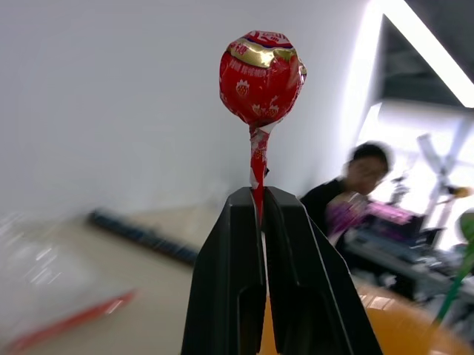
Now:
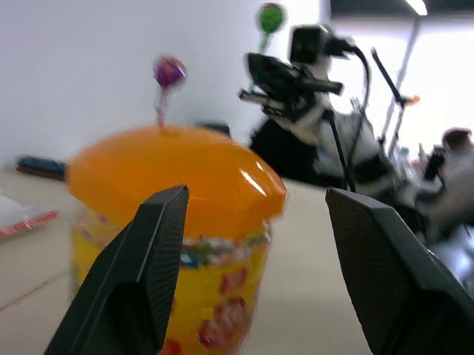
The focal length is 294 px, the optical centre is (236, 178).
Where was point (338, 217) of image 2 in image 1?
on the gripper
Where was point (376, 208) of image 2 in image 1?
on the gripper
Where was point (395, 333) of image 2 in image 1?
on the gripper
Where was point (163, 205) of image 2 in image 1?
on the gripper
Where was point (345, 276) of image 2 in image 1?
on the gripper
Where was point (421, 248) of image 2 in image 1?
on the gripper
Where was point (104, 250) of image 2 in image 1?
on the gripper
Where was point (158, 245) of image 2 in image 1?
on the gripper
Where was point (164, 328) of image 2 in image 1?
on the gripper
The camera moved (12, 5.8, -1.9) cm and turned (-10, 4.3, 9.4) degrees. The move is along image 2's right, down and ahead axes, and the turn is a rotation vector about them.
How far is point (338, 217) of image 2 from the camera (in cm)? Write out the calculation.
Same point in image 1: it moves with the camera, so can't triangulate
Depth by eye ≈ 9.4 cm
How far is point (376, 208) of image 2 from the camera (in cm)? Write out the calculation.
Same point in image 1: it moves with the camera, so can't triangulate
Depth by eye ≈ 7.5 cm
